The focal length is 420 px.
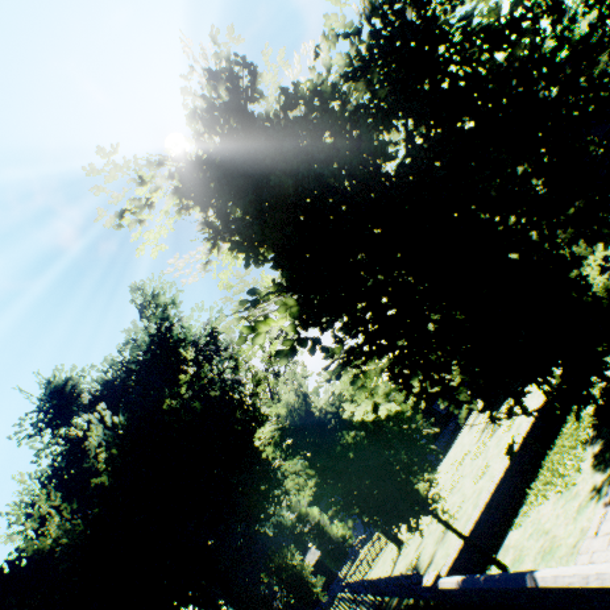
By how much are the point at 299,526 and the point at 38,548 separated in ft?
181

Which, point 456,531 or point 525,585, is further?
point 456,531

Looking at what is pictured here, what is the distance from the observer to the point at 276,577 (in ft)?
121

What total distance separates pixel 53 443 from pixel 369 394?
1762 inches

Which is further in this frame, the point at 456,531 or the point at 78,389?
the point at 78,389

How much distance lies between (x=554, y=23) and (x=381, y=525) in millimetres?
12112

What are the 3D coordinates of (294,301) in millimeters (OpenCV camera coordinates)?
(-134, -29, 4550)

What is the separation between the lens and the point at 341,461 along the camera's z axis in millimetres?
12001

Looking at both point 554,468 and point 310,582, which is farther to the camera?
point 310,582

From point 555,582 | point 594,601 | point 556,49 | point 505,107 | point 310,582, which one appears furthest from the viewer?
point 310,582

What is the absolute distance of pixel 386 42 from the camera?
3710 mm

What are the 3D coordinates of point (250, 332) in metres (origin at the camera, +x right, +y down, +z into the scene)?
(-0.57, 0.29, 4.28)

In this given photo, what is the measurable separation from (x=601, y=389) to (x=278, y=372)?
22.1m

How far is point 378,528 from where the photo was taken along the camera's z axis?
39.5 ft

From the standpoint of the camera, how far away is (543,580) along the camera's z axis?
22.7 feet

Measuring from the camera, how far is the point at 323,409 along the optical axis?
13.7 metres

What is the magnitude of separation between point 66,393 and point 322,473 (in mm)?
34636

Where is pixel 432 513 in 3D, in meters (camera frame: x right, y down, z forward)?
(3.49, 5.79, 11.59)

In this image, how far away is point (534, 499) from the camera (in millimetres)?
12234

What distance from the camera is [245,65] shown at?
5331 millimetres

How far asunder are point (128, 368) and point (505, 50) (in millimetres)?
45399

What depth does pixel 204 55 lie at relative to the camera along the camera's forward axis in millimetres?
6224

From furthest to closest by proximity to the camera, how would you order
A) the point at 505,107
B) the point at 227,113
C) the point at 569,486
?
the point at 569,486 → the point at 227,113 → the point at 505,107
